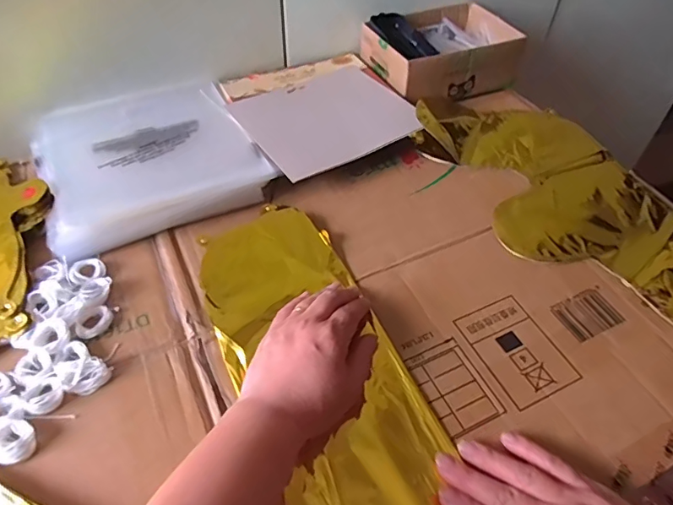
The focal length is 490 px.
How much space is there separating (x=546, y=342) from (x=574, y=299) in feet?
0.198

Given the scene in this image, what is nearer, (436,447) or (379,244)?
(436,447)

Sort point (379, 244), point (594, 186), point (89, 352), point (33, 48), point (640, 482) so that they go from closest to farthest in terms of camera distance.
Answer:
point (640, 482), point (89, 352), point (379, 244), point (594, 186), point (33, 48)

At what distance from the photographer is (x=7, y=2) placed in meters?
0.609

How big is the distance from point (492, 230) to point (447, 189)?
0.077 m

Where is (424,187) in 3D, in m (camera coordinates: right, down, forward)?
(0.099, -0.074, 0.552)

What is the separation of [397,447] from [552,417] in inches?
4.89

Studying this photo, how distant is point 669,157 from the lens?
1.717 meters

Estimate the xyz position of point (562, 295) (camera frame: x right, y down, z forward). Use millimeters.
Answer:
(210, 40, 452)

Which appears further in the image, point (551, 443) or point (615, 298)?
point (615, 298)

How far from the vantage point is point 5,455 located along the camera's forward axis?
0.338 m

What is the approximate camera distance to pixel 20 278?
1.414 ft

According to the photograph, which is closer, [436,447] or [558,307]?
[436,447]

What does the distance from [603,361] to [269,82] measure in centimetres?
49.9

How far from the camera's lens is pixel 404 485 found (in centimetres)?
34.1

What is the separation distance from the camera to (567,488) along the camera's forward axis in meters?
0.320

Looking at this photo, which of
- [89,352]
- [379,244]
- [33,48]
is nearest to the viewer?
[89,352]

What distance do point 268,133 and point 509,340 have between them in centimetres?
34.0

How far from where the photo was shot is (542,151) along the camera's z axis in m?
0.592

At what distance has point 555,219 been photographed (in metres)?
0.506

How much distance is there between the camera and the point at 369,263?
472 mm

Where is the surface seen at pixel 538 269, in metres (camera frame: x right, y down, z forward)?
(0.195, 0.017, 0.470)

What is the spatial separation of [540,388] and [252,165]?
353 millimetres
